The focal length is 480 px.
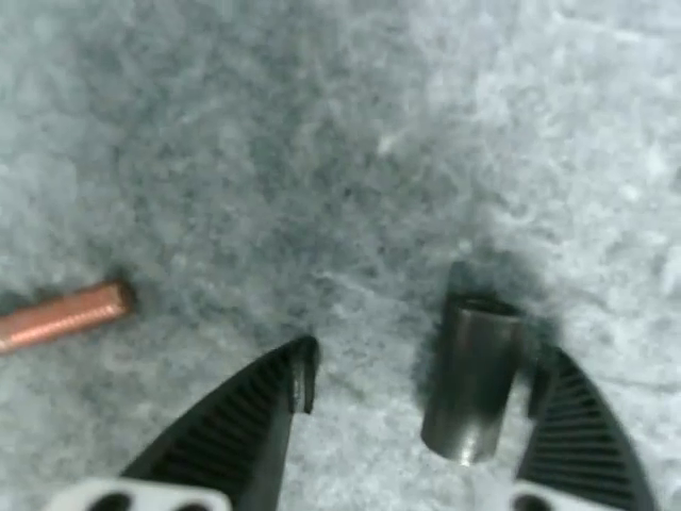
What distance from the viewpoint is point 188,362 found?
0.410ft

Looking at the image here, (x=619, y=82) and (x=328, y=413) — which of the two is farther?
(x=328, y=413)

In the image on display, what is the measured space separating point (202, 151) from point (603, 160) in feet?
0.307

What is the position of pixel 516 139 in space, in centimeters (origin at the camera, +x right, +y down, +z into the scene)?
(3.7, -2.7, 11.1)

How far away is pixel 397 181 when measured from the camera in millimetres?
114

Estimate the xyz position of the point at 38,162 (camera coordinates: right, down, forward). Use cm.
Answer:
(-7.6, -2.3, 11.7)

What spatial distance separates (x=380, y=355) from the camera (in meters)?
0.123

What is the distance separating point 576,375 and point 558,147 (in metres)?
0.051

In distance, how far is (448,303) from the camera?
116 millimetres

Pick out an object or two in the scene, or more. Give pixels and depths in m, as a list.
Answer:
- worktop [318, 160]: 0.114 m

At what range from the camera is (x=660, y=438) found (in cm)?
12.2

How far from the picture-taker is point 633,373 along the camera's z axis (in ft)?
0.391

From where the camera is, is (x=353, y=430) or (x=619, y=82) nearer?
(x=619, y=82)

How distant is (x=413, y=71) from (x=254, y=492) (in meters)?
0.092

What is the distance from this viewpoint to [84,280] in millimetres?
122

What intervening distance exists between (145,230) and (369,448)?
3.18 inches

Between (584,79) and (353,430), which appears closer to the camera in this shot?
(584,79)

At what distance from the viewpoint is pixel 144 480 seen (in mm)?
76
